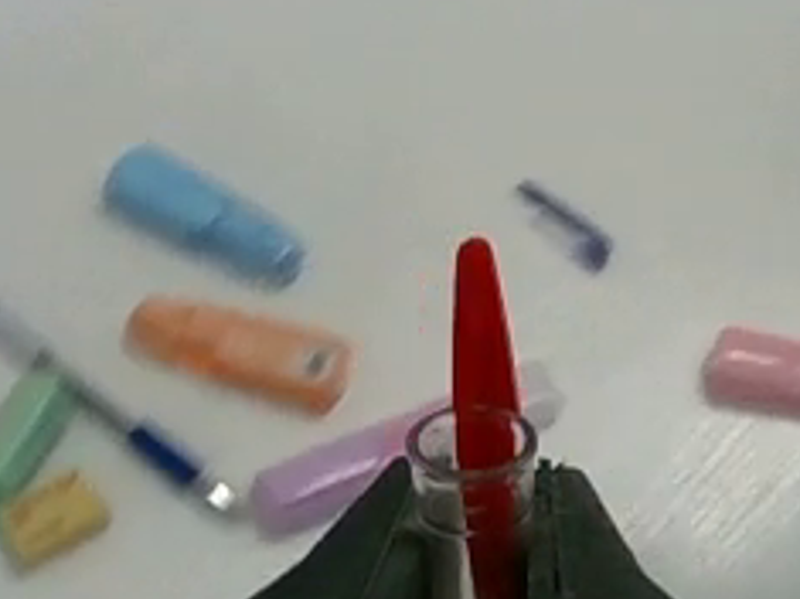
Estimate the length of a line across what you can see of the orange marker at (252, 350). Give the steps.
Actual size ≈ 8.4 cm
Edge pixels: (135, 311), (345, 381)
Size in the image = sqrt((345 - 135)^2 + (381 - 311)^2) = 221 px
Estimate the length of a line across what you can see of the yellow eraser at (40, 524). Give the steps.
Actual size ≈ 3.5 cm
Edge pixels: (3, 543), (98, 496)
Size in the image = sqrt((98 - 3)^2 + (543 - 496)^2) = 106 px
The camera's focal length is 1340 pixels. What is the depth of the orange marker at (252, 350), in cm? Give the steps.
Distance from the camera = focal length * actual size / size in the image = 1340 * 8.4 / 221 = 50.9 cm
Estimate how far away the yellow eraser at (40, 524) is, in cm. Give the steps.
Distance from the camera = focal length * actual size / size in the image = 1340 * 3.5 / 106 = 44.2 cm
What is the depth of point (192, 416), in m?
0.49
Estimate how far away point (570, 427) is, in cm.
50.5
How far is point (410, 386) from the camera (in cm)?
50.7
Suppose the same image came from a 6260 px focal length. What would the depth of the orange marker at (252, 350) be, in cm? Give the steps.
Distance from the camera = focal length * actual size / size in the image = 6260 * 8.4 / 221 = 237.9 cm
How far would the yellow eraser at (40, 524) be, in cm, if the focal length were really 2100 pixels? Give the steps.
Distance from the camera = focal length * actual size / size in the image = 2100 * 3.5 / 106 = 69.3 cm
